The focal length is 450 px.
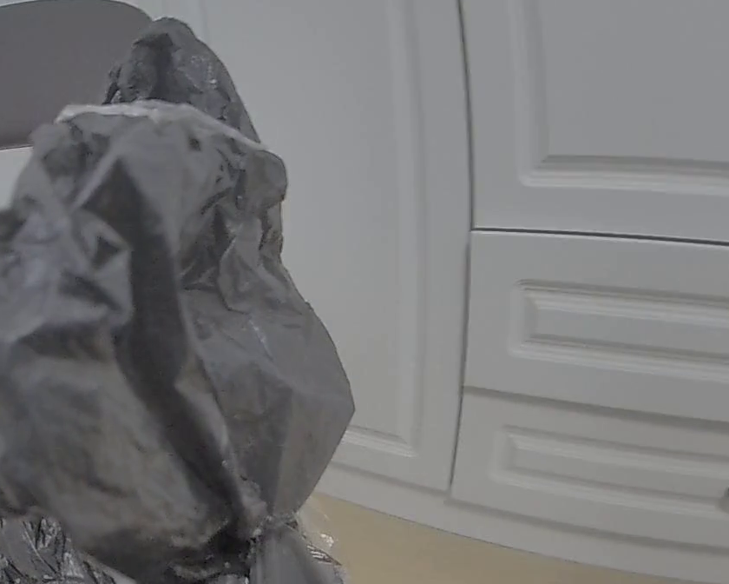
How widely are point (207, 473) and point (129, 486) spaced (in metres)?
0.013

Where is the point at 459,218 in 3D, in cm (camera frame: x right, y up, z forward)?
(10.6, 7.9, 50.3)

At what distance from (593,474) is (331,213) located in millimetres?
452

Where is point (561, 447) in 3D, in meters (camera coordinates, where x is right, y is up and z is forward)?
(0.245, -0.184, 0.536)

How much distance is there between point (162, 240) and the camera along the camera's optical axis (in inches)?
2.32

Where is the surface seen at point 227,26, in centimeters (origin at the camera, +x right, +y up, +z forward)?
(-16.2, 35.1, 52.1)

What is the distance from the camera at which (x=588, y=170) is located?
444mm

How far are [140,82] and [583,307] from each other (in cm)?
48.0

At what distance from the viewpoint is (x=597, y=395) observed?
1.602 ft

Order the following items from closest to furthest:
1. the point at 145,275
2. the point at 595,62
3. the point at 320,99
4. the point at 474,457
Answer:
the point at 145,275 < the point at 595,62 < the point at 320,99 < the point at 474,457

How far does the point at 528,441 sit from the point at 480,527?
6.80 inches

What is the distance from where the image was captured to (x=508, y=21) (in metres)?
0.422

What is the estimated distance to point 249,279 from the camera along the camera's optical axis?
8.1 cm

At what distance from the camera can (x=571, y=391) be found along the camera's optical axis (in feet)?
1.637

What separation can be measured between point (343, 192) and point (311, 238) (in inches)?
2.98

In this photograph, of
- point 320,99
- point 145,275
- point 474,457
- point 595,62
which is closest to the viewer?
point 145,275

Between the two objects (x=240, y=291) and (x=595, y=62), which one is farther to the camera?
(x=595, y=62)

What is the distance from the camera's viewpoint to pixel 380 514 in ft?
2.229

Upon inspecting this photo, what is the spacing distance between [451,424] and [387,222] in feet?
0.874

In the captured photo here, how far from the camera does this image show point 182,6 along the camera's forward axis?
530mm

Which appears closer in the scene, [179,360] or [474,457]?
[179,360]

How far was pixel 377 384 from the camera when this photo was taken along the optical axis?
0.606 meters

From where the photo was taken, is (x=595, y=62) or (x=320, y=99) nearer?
(x=595, y=62)
